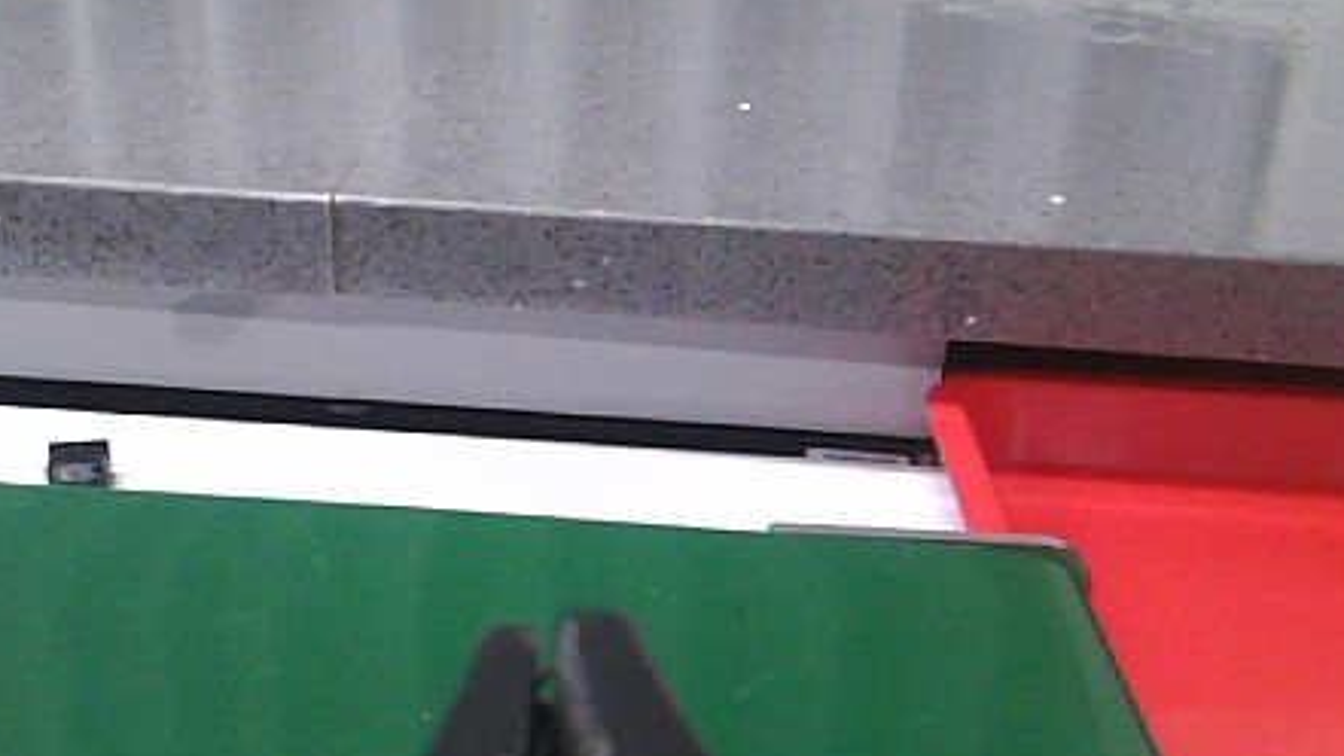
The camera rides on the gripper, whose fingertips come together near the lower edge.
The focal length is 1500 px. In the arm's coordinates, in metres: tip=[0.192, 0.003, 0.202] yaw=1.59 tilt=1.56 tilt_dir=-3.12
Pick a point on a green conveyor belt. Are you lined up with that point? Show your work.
Green conveyor belt: at (111, 720)
Spot straight below the gripper: below the picture
Error right in the picture ~ -0.095 m
Error up in the picture ~ 0.162 m
Picture right, in the arm's axes = (cos(yaw), sin(yaw)) = (cos(1.59), sin(1.59)) = (-0.019, 1.000)
Picture up, in the arm's axes = (-sin(yaw), cos(yaw)) = (-1.000, -0.019)
Move = error right * picture right + error up * picture up = -0.095 * (-0.019, 1.000) + 0.162 * (-1.000, -0.019) = (-0.160, -0.098) m
Target = tip + move = (0.192, 0.003) + (-0.160, -0.098) = (0.032, -0.095) m
Distance to move = sqrt((-0.160)**2 + (-0.098)**2) = 0.188 m
Lined up (within 0.02 m)? 0.188 >= 0.02, so no
